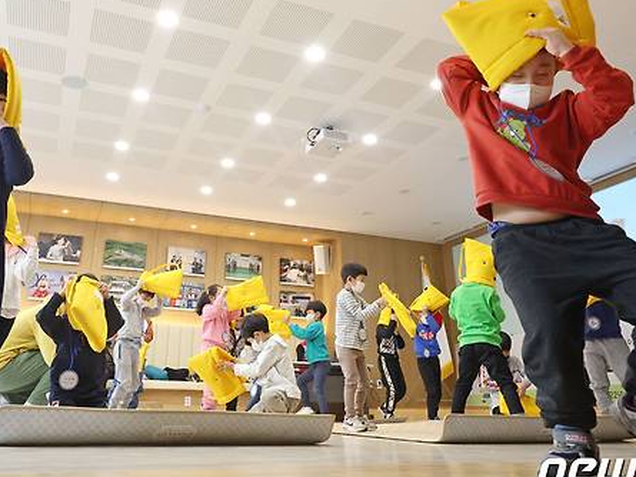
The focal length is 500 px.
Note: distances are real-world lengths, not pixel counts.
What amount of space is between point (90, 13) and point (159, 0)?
23.6 inches

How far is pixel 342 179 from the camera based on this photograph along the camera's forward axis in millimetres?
7165

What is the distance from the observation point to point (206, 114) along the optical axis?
210 inches

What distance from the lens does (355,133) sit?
19.4 ft

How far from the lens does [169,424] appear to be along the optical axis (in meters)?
1.97

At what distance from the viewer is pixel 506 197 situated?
1356 millimetres

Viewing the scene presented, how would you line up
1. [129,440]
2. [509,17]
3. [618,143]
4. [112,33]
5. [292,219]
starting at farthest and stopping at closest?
[292,219] > [618,143] > [112,33] > [129,440] > [509,17]

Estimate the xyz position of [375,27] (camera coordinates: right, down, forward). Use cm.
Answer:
(47, -177, 418)

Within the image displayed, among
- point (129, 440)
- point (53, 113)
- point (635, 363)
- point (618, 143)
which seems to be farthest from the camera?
point (618, 143)

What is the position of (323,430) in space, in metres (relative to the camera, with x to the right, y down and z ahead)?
(0.02, 0.87, 2.28)

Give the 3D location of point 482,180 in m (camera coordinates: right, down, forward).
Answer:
(0.45, -0.16, 1.42)

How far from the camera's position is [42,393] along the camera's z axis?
301cm

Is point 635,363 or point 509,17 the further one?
point 509,17

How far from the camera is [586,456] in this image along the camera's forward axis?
1194 mm

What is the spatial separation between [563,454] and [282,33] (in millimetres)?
3839

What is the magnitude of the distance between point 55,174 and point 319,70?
14.4ft

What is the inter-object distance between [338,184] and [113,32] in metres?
4.02

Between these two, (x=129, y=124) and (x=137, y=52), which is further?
(x=129, y=124)

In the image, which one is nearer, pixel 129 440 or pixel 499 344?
pixel 129 440

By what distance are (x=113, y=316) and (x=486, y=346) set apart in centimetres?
284

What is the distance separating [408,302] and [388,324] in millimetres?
4306

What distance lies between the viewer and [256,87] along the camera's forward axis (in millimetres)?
4918

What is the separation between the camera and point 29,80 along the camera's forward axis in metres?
4.59
